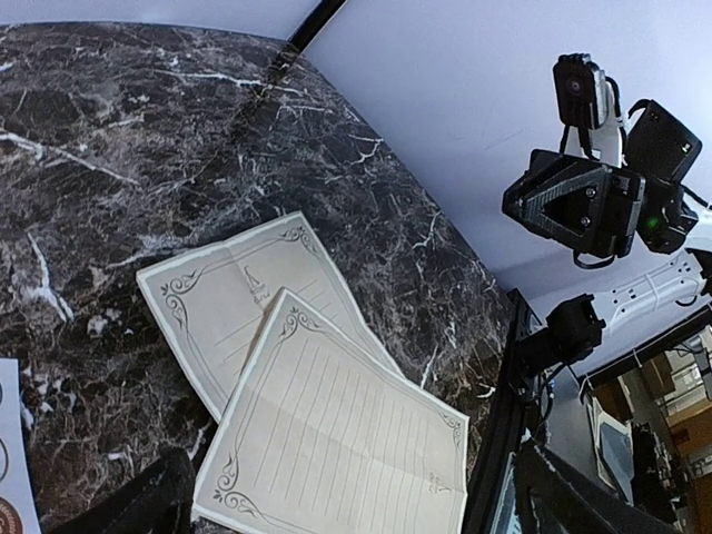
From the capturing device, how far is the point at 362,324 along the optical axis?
0.363m

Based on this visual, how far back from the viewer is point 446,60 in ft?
2.146

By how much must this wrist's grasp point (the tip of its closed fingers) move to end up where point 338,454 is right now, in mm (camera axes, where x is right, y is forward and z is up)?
(-9, 180, -90)

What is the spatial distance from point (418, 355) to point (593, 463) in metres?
0.544

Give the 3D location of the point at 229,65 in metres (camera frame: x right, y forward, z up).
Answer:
(-0.170, 0.485, 0.296)

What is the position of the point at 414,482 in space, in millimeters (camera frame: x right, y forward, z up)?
(60, 301, -190)

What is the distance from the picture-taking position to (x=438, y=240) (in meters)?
0.607

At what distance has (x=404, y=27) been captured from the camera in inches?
26.12

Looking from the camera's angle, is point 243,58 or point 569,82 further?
point 243,58

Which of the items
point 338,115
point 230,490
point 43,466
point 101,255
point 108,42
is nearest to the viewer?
point 43,466

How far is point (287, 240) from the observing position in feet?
1.062

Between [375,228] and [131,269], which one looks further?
[375,228]

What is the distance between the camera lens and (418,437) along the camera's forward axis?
33.5 cm

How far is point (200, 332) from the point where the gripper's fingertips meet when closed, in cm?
16.9

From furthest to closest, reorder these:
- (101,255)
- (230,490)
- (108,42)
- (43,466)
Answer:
(108,42), (101,255), (230,490), (43,466)

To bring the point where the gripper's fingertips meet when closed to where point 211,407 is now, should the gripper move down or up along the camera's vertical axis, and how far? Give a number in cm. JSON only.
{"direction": "down", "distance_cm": 3.2}

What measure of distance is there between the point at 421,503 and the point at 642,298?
0.428m

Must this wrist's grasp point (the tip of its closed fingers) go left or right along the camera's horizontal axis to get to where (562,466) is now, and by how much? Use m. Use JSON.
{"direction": "right", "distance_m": 0.049}

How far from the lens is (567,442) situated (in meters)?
0.554

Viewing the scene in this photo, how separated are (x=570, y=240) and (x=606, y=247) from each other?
35 millimetres

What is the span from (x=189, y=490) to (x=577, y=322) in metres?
0.554

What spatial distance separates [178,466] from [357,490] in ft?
0.728

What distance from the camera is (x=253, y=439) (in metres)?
0.233

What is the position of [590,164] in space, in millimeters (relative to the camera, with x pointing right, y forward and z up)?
(170, 222, 73)

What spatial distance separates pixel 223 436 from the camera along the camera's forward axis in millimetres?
220

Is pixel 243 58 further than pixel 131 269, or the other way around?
pixel 243 58

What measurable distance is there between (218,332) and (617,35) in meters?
0.778
